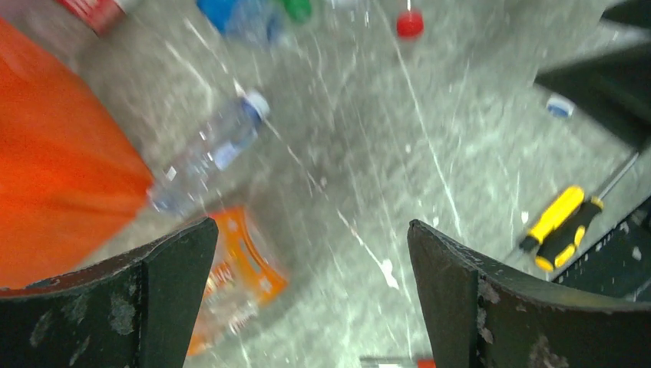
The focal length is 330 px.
check: width of the bottle at (226,134) < 4 cm? Return a boolean. Answer: False
Next: overall length of the bottle at (226,134). Answer: I'd say 17.4 cm.
Roughly how far is the red cap at (410,24) from the bottle at (226,134) in the actual scene? Answer: Looks like 25.3 cm.
